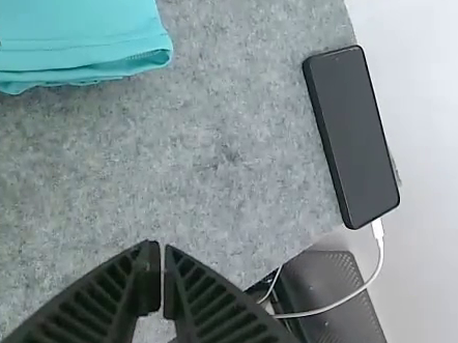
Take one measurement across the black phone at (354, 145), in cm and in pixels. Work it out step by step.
Actual size ~ 16.6 cm
Endpoints: (330, 50), (373, 219)
Size in pixels = sqrt((373 - 330)**2 + (219 - 50)**2) = 174 px
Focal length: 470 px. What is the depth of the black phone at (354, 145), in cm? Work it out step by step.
Distance from the camera = focal length * actual size / size in pixels = 470 * 16.6 / 174 = 44.8 cm
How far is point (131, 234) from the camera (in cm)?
31.9
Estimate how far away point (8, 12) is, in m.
0.253
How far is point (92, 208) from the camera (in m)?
0.305
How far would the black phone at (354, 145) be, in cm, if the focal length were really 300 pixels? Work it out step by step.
Distance from the camera = focal length * actual size / size in pixels = 300 * 16.6 / 174 = 28.6 cm
